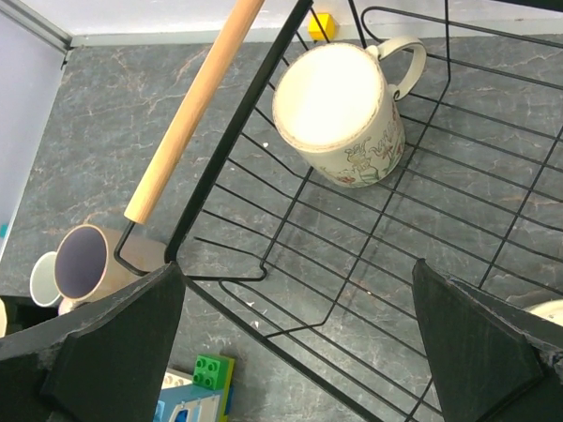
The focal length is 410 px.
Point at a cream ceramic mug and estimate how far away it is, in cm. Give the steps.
Location: (337, 121)
Endpoints: (325, 176), (357, 47)
Apparent size = √((357 − 325)² + (176 − 47)²) = 133 px
Real size ≈ 11.5 cm
Distance from the camera = focal length × real size / apparent size = 410 × 11.5 / 133 = 35.5 cm
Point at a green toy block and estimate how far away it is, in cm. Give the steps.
Location: (210, 375)
Endpoints: (207, 388), (216, 355)
Apparent size = √((216 − 207)² + (388 − 355)²) = 34 px
Real size ≈ 3.6 cm
Distance from the camera = focal length × real size / apparent size = 410 × 3.6 / 34 = 43.4 cm
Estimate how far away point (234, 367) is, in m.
0.475
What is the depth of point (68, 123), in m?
0.696
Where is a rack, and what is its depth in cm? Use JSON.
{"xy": [547, 163], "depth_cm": 39.2}
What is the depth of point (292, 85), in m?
0.359
